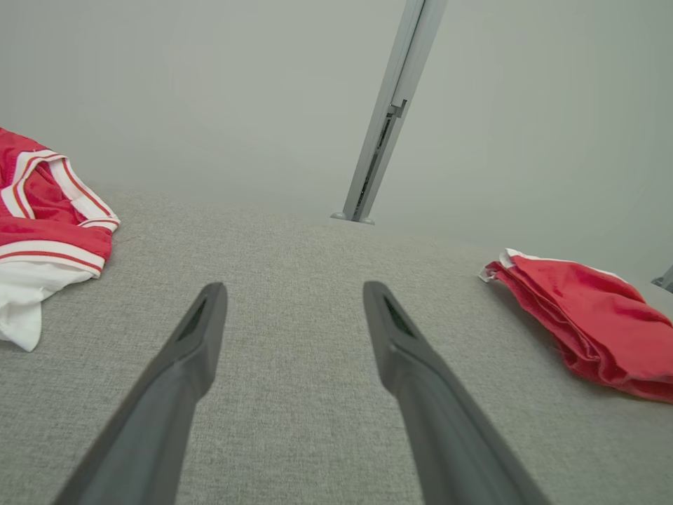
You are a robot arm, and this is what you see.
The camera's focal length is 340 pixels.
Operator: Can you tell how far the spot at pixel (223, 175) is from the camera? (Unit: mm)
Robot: 751 mm
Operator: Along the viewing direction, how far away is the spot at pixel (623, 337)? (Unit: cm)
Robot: 29 cm
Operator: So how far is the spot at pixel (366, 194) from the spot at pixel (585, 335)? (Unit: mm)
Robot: 606 mm
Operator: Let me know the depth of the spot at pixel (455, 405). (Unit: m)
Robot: 0.07 m
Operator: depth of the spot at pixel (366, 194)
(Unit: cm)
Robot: 84 cm
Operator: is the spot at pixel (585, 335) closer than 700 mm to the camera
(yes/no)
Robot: yes
